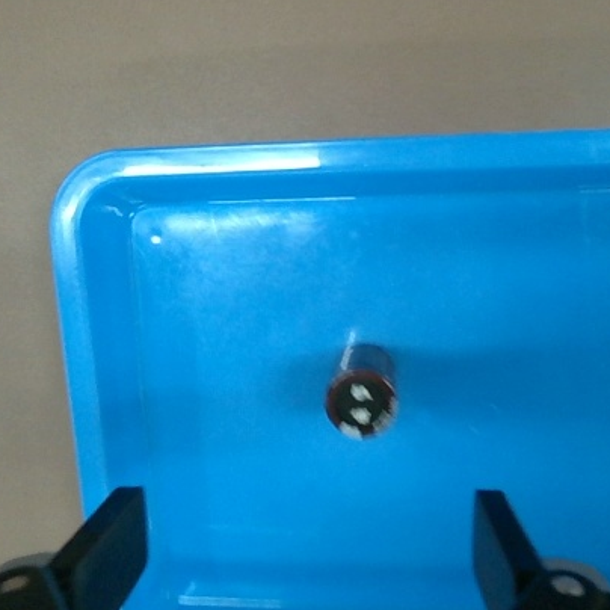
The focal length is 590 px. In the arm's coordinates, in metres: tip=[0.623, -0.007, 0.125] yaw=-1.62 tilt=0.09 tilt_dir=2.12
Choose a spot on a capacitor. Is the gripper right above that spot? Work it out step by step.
Capacitor: pixel (361, 397)
Going straight down, the gripper lands at: (336, 423)
Offset right in the image ≈ 0.011 m
Offset up in the image ≈ 0.012 m
Image right, in the arm's axes = (cos(yaw), sin(yaw)) = (cos(-1.62), sin(-1.62)) = (-0.049, -0.999)
Image up, in the arm's axes = (-sin(yaw), cos(yaw)) = (0.999, -0.049)
Move = offset right · image right + offset up · image up = 0.011 · (-0.049, -0.999) + 0.012 · (0.999, -0.049) = (0.011, -0.012) m
Goal = tip + move = (0.623, -0.007) + (0.011, -0.012) = (0.634, -0.019) m
Length of the move = √(0.011² + (-0.012)²) = 0.016 m
Lined up (within 0.02 m)? 0.016 < 0.02, so yes
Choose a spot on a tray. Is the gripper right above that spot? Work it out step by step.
Tray: pixel (77, 313)
Going straight down, the gripper lands at: (336, 423)
Offset right in the image ≈ -0.118 m
Offset up in the image ≈ 0.045 m
Image right, in the arm's axes = (cos(yaw), sin(yaw)) = (cos(-1.62), sin(-1.62)) = (-0.049, -0.999)
Image up, in the arm's axes = (-sin(yaw), cos(yaw)) = (0.999, -0.049)
Move = offset right · image right + offset up · image up = -0.118 · (-0.049, -0.999) + 0.045 · (0.999, -0.049) = (0.051, 0.116) m
Goal = tip + move = (0.623, -0.007) + (0.051, 0.116) = (0.674, 0.109) m
Length of the move = √(0.051² + 0.116²) = 0.127 m
Lined up (within 0.02 m)? 0.127 ≥ 0.02, so no
